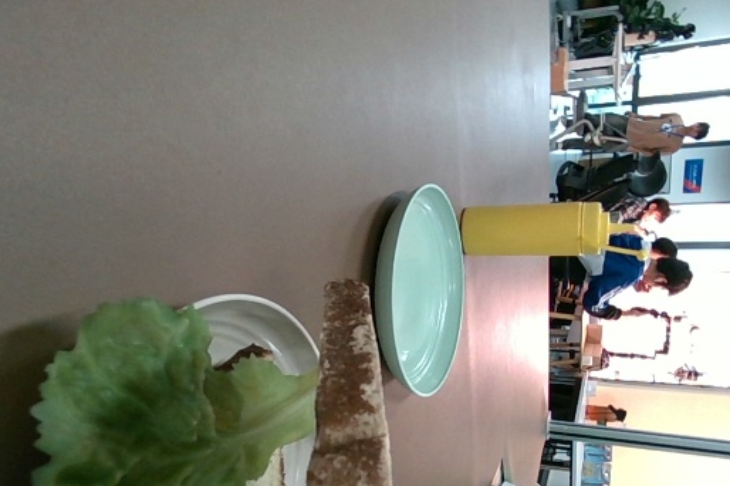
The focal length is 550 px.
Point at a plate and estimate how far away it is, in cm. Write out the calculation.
Pixel: (419, 280)
Endpoints: (419, 188), (419, 394)
Size in pixels = 394 - 188 = 206 px
True size ≈ 19.5 cm
Distance = focal length · true size / size in pixels = 550 · 19.5 / 206 = 52.1 cm
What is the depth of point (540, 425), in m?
1.487
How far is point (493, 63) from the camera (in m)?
0.830
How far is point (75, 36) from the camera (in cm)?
21.2
